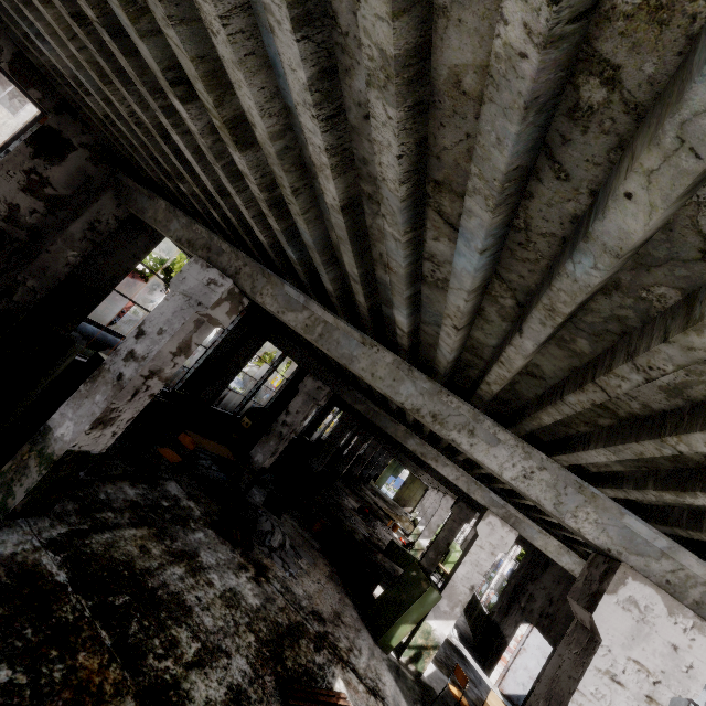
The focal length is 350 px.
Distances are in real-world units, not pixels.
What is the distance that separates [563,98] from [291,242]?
3035mm

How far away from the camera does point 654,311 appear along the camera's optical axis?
167 cm

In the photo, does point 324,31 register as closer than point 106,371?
Yes

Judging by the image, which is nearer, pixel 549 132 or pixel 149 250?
pixel 549 132

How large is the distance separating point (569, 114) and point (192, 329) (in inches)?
187

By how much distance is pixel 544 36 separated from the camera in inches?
37.8

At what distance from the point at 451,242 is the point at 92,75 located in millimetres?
4062

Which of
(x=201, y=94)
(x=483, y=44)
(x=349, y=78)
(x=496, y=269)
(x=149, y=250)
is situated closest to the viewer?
(x=483, y=44)

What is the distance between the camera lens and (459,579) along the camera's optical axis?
830 cm

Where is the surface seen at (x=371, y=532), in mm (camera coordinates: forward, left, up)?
(17969, -927, -9125)

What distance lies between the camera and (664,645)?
2889mm

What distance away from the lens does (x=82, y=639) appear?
3639 mm

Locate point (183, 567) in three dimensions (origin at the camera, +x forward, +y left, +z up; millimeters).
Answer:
(5691, 2730, -3459)

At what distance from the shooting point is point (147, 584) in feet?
16.0

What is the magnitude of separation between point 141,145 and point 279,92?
139 inches

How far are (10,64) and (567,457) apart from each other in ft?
26.5

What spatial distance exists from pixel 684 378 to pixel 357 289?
2.54 m

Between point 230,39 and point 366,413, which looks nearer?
point 230,39

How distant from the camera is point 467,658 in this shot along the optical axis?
11.4 meters

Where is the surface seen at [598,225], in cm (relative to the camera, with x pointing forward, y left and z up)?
(131, -91, 47)

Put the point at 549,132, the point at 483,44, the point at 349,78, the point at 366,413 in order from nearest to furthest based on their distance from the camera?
the point at 483,44, the point at 549,132, the point at 349,78, the point at 366,413

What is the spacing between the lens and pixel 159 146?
424 cm

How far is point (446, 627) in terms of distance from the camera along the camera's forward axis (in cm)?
804
